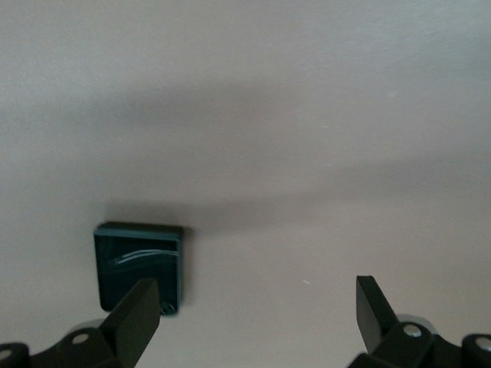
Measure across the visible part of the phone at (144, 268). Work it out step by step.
True size: about 7.3 cm
Opposite edges: (97, 268), (182, 269)
Apparent size = sqrt((182 - 97)^2 + (269 - 268)^2) = 85 px
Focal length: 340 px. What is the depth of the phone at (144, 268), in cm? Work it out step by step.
Depth = focal length * true size / apparent size = 340 * 7.3 / 85 = 29.2 cm
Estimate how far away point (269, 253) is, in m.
0.300
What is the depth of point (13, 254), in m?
0.299
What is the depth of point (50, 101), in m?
0.262
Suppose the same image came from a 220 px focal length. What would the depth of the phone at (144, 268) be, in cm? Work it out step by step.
Depth = focal length * true size / apparent size = 220 * 7.3 / 85 = 18.9 cm
